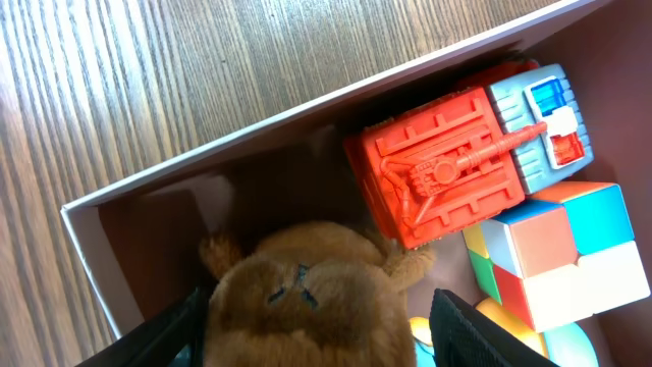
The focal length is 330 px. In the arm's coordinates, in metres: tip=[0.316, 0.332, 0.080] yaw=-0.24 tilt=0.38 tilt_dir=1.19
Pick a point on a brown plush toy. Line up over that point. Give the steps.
Brown plush toy: at (307, 309)
Spot straight below the gripper: (322, 303)
Gap right in the picture ≈ -0.005 m
Gap up in the picture ≈ 0.004 m
Picture right, in the arm's axes = (cos(yaw), sin(yaw)) = (cos(-0.24), sin(-0.24)) = (0.971, -0.238)
Picture up, in the arm's axes = (-sin(yaw), cos(yaw)) = (0.238, 0.971)
Move = gap right * picture right + gap up * picture up = -0.005 * (0.971, -0.238) + 0.004 * (0.238, 0.971) = (-0.004, 0.005) m
Goal = tip + move = (0.316, 0.332) + (-0.004, 0.005) = (0.312, 0.337) m
Distance to move = sqrt((-0.004)^2 + 0.005^2) = 0.006 m
Lined up already (within 0.02 m)? 0.006 < 0.02, so yes
